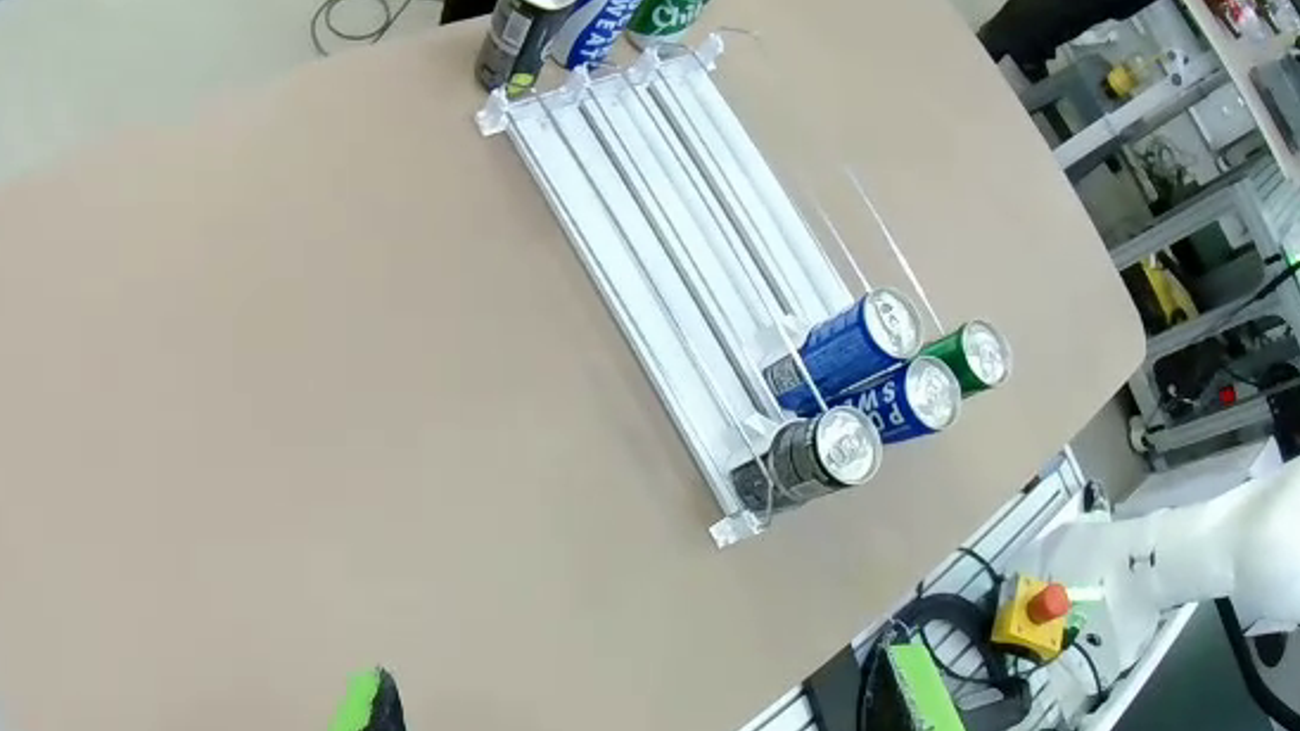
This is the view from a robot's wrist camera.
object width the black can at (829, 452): 2.0 in
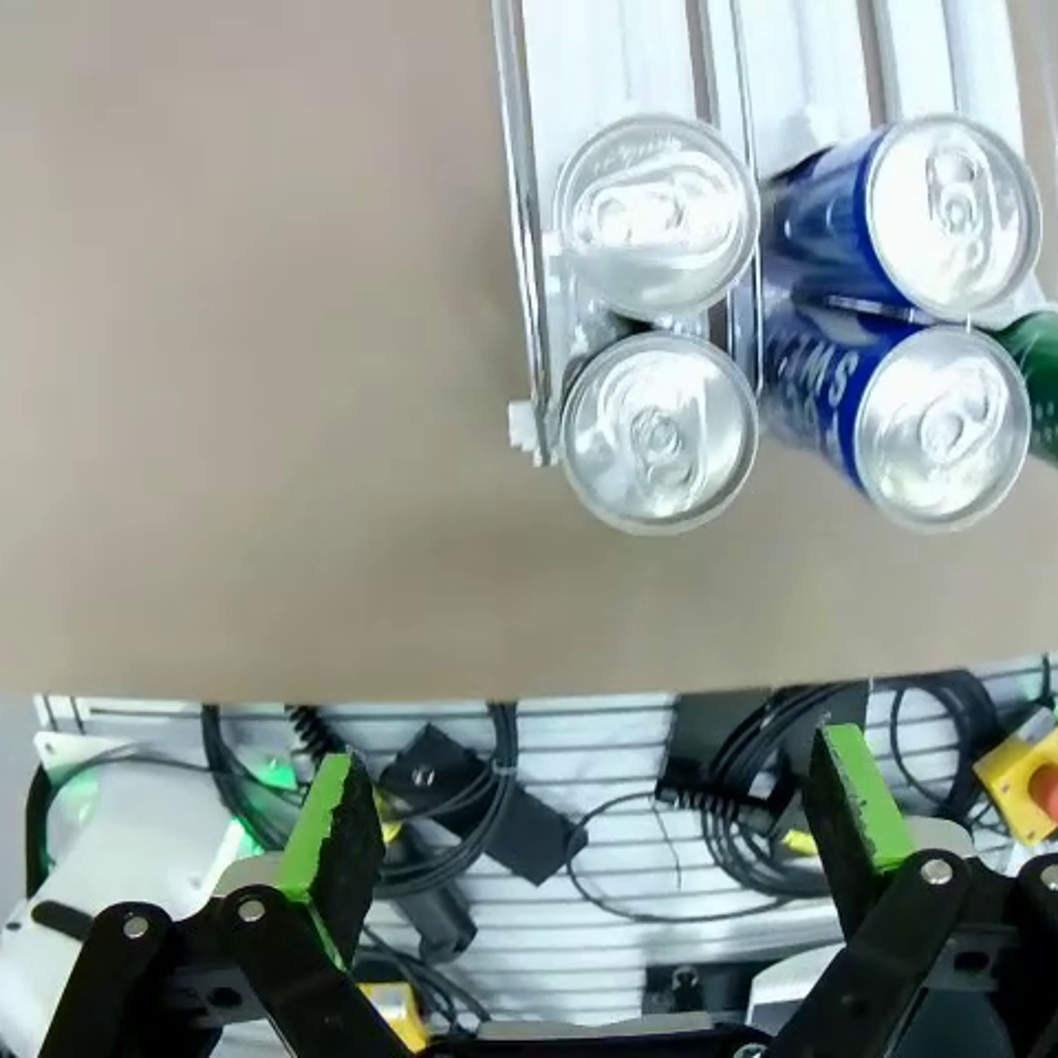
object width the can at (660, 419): 2.0 in
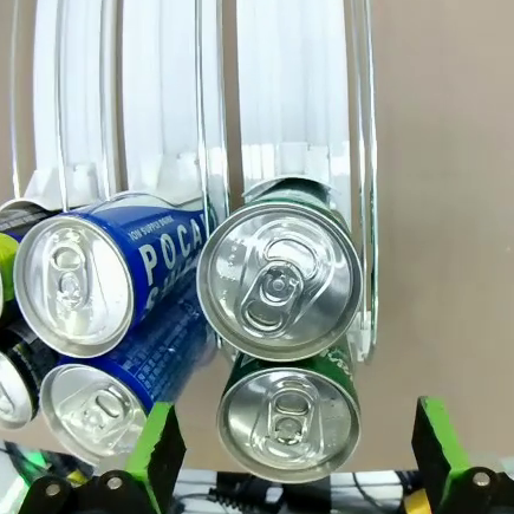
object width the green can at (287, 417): 1.9 in
